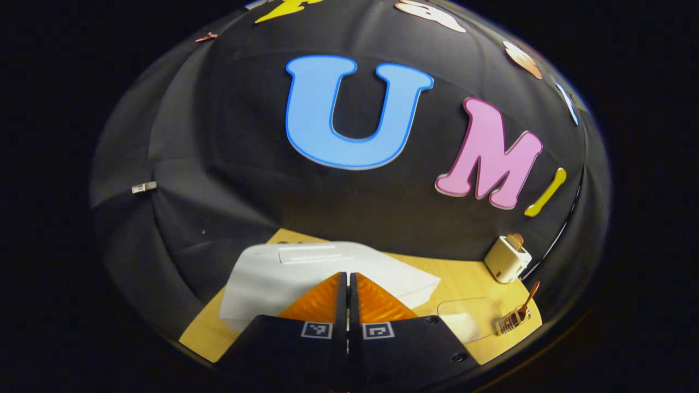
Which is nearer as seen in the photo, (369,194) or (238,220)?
(369,194)

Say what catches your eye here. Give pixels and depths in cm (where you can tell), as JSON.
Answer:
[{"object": "white rice cooker", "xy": [306, 275]}, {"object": "wooden spoon", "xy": [528, 298]}, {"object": "wire chopstick holder", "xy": [510, 321]}, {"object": "cream toaster", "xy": [508, 259]}, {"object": "clear plastic container", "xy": [469, 316]}, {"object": "light wooden desk", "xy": [469, 278], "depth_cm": 47.5}]

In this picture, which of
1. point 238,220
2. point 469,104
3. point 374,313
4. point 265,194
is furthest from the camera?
point 238,220

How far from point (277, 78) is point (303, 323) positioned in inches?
18.80

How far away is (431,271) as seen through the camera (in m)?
0.53

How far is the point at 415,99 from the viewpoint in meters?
0.30

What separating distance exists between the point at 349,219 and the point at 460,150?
37.3 centimetres

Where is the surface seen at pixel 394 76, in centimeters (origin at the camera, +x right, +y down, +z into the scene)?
(9.9, -29.9, 27.6)

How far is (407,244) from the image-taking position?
0.55m

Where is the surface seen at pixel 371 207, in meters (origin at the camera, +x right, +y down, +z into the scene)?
(0.063, 0.025, 0.471)

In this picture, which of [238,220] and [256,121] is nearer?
[256,121]

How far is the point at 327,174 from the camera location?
42.2cm

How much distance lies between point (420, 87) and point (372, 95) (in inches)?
4.43

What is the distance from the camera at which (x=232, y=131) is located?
1.220 ft

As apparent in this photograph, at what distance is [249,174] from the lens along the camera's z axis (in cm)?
44.3

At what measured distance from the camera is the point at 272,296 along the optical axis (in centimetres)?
13.3

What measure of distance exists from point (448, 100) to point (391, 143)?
18.7 cm

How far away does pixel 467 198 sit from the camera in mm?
412
